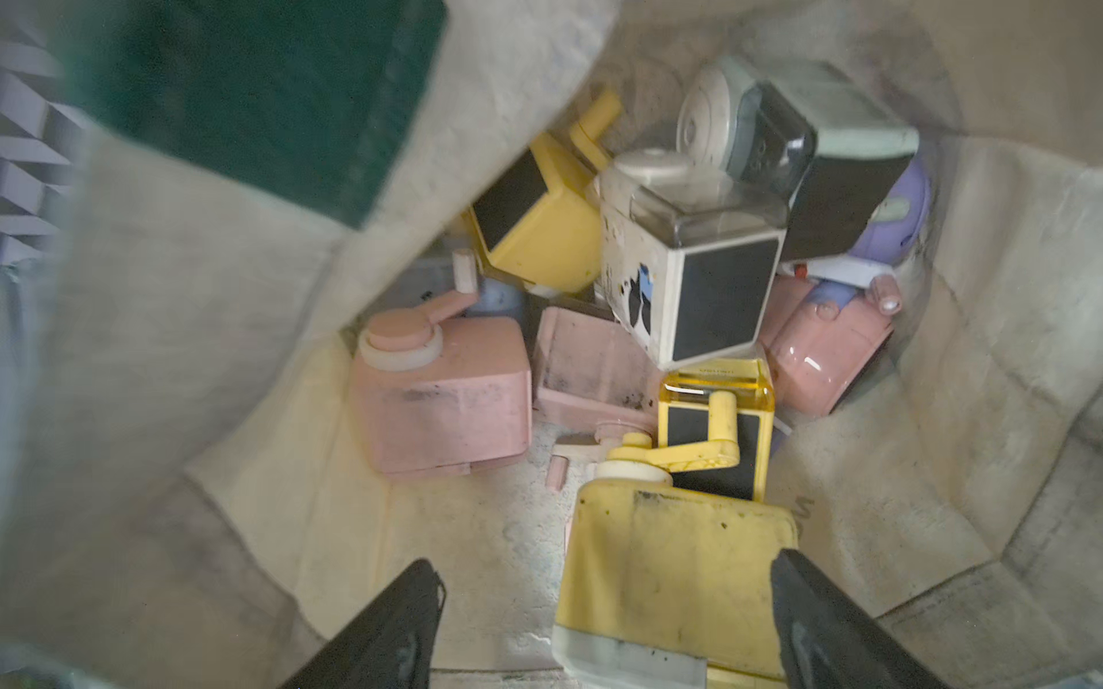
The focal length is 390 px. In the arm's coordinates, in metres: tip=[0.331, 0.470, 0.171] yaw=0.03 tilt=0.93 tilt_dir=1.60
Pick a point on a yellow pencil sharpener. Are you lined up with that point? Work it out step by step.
Yellow pencil sharpener: pixel (534, 223)
Going straight down, the gripper lands at: (573, 571)
Error right in the image ≈ -0.018 m
Error up in the image ≈ 0.126 m
Image right, in the arm's axes = (cos(yaw), sin(yaw)) = (cos(0.03), sin(0.03)) = (1.000, 0.030)
Image up, in the arm's axes = (-sin(yaw), cos(yaw)) = (-0.030, 1.000)
Move = error right × image right + error up × image up = -0.018 × (1.000, 0.030) + 0.126 × (-0.030, 1.000) = (-0.022, 0.125) m
New position = tip + move = (0.331, 0.470) + (-0.022, 0.125) = (0.309, 0.595) m
Distance to move = √((-0.022)² + 0.125²) = 0.127 m
Lined up (within 0.02 m)? 0.127 ≥ 0.02, so no
